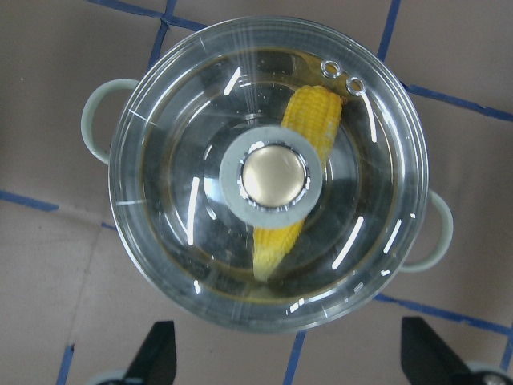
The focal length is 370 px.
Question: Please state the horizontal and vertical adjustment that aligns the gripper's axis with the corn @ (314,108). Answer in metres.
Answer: 0.037 metres right, 0.112 metres up

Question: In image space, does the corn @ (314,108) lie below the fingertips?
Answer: no

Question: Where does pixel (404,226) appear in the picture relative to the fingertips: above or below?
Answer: above

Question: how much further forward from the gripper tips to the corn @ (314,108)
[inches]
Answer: 7.0 inches

